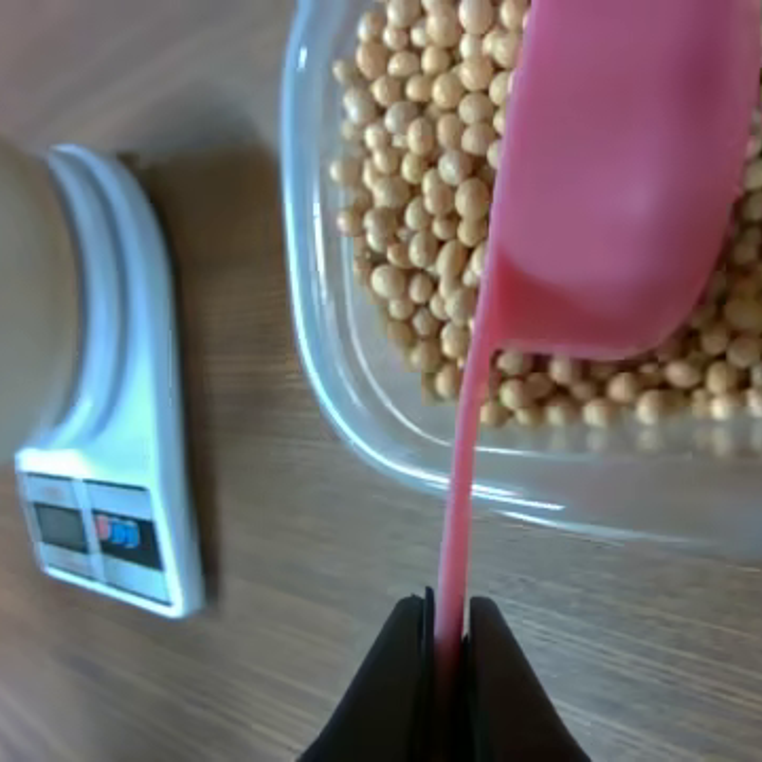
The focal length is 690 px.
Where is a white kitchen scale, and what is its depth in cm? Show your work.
Position in the image: (104, 494)
Edge pixels: (71, 147), (116, 598)
Size in the image = sqrt((116 - 71)^2 + (598 - 147)^2) = 453 px
Actual size: about 21.3 cm
Depth = focal length * actual size / size in the image = 690 * 21.3 / 453 = 32.4 cm
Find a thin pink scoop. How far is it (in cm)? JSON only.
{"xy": [617, 191], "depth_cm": 10.0}
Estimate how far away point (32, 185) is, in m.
0.268
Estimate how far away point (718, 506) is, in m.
0.099
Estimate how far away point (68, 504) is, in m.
0.349
